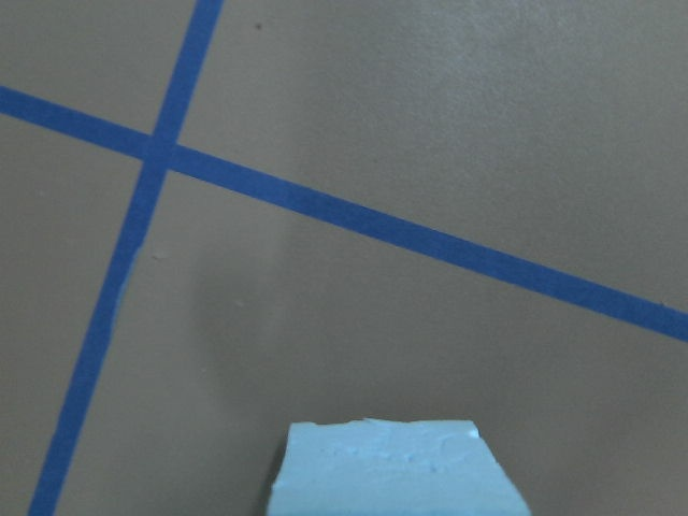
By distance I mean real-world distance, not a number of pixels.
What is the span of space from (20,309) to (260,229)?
0.10 meters

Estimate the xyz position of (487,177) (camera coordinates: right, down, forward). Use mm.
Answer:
(54, -29, 186)

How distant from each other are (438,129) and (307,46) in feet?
0.19

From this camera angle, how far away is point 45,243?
0.629 feet

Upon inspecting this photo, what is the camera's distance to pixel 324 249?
18.8 centimetres

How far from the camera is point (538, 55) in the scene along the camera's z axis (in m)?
0.18

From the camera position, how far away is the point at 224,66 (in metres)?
0.19

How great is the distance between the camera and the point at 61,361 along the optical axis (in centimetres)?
19.2

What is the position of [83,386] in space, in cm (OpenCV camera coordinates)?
(-10.0, 5.0, 19.0)

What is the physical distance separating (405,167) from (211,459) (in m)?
0.13

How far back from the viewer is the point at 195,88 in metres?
0.19

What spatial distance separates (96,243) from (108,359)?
0.04 metres

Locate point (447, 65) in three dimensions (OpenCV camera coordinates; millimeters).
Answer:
(39, -72, 186)

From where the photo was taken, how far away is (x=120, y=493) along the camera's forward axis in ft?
0.62

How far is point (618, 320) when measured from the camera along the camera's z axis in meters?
0.18

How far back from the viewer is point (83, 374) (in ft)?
0.62

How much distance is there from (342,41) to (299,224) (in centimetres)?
7.1

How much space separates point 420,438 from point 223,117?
0.448ft
